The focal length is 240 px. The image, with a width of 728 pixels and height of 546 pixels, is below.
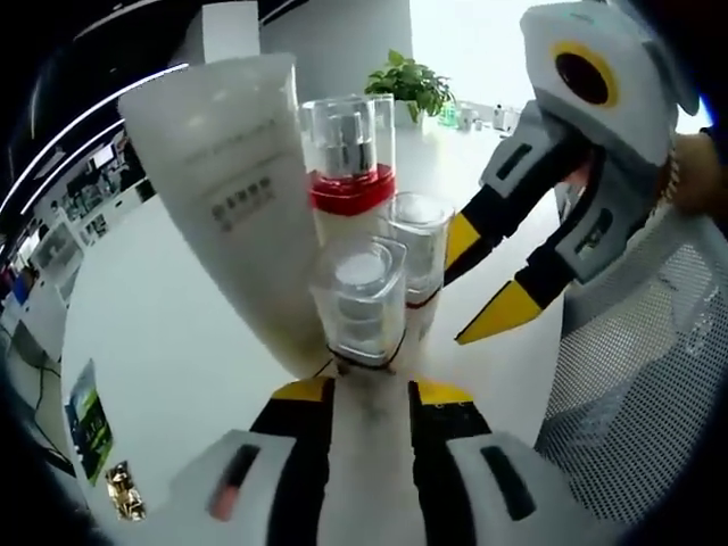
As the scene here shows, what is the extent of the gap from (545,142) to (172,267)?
0.432 meters

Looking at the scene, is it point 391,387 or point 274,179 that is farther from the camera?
point 391,387

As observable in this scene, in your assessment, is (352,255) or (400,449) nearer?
(352,255)

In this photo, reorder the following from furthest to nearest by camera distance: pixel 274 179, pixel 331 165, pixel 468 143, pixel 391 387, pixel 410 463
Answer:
pixel 468 143 > pixel 391 387 > pixel 410 463 > pixel 331 165 > pixel 274 179

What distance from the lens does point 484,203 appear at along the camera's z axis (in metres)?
0.112

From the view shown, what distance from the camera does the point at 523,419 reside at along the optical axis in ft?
0.409

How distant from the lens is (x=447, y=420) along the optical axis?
2.61 inches

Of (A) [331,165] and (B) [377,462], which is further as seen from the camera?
(B) [377,462]

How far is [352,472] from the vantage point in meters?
0.113

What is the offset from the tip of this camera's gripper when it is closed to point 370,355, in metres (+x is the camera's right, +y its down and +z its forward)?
(0.003, -0.019, -0.037)

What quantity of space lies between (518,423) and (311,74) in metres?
3.494

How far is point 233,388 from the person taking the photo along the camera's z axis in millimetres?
154

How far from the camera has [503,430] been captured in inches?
4.82

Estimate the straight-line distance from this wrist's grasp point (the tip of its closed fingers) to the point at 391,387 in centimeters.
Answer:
4.9

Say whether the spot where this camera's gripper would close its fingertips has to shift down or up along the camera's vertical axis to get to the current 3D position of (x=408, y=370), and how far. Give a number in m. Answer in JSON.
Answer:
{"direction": "down", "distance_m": 0.021}

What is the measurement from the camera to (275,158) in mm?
68

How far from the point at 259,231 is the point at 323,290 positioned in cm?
2.8

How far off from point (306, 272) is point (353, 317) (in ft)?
0.105

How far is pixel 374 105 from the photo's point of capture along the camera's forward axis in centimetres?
8.3

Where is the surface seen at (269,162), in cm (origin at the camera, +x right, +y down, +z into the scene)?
(-3.2, -3.5, 6.6)

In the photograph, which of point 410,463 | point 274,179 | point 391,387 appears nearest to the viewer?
point 274,179

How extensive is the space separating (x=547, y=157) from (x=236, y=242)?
13.8 cm

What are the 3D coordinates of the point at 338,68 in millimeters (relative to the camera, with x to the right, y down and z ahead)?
(-349, -2399, 2040)

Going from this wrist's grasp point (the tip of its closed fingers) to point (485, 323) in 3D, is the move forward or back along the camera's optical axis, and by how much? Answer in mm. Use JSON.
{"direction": "back", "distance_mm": 21}

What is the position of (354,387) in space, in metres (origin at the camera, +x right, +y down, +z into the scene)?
(-0.010, 0.082, 0.159)

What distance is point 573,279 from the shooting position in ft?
0.243

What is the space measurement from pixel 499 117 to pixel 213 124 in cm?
160.8
